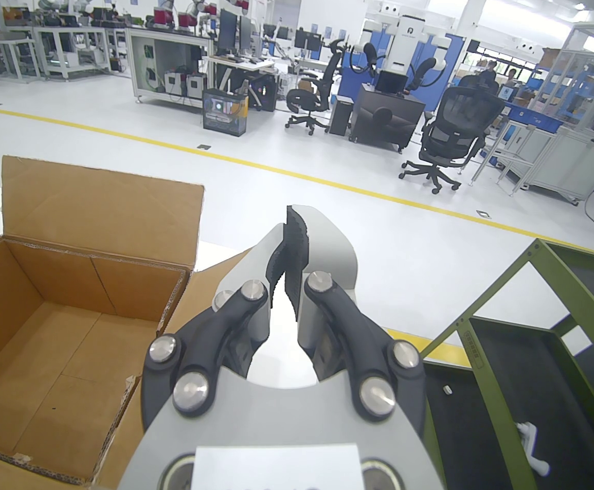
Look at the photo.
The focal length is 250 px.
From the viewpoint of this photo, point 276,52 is 12.6 ft away.
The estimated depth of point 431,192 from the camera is 8.2 ft.
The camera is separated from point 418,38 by 7.8 ft.
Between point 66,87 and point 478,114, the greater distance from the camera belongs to point 66,87.
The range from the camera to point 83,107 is 8.5 ft.
